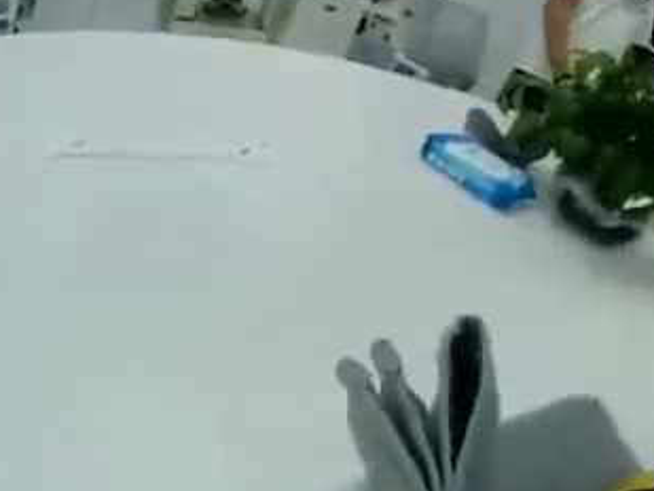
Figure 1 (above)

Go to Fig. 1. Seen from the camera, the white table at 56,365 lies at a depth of 0.247 metres.
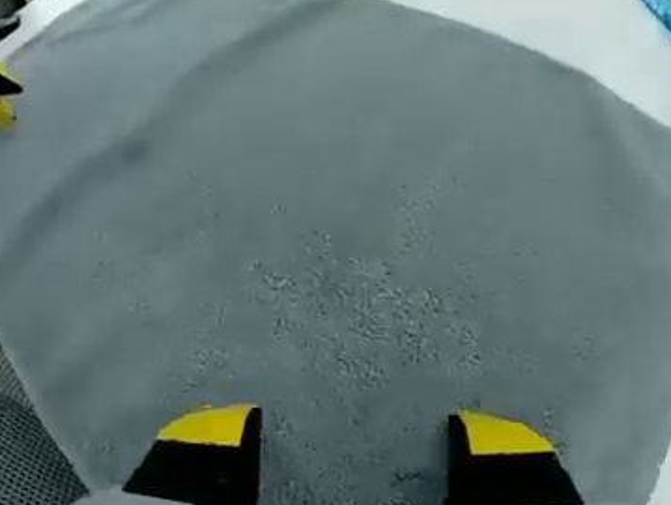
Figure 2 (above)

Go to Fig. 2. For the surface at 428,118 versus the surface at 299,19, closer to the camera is the surface at 428,118.
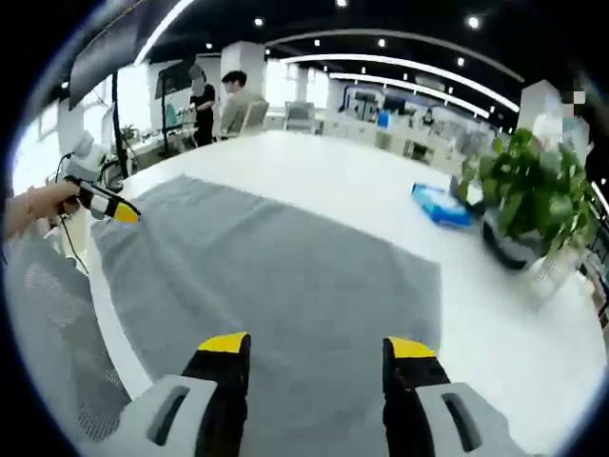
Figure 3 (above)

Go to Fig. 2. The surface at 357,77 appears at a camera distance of 0.218 metres.
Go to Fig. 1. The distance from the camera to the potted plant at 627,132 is 0.534 metres.
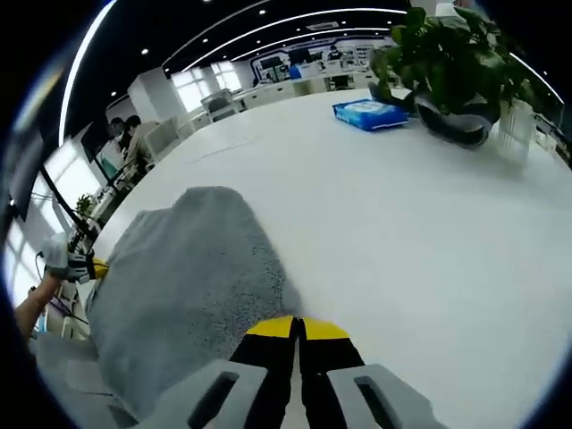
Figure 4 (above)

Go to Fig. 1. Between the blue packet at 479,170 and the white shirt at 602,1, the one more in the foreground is the blue packet.
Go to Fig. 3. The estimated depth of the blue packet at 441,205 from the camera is 0.375 metres.
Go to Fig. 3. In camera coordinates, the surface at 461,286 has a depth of 0.242 metres.
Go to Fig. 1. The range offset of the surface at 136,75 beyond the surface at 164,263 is 0.328 metres.
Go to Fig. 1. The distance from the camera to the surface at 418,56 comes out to 2.245 metres.
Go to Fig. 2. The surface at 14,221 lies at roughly 0.185 metres from the camera.
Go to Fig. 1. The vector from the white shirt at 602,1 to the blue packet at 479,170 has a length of 1.183 metres.
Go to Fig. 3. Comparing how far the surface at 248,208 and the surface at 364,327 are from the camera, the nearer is the surface at 364,327.
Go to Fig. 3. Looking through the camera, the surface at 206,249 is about 0.255 metres away.
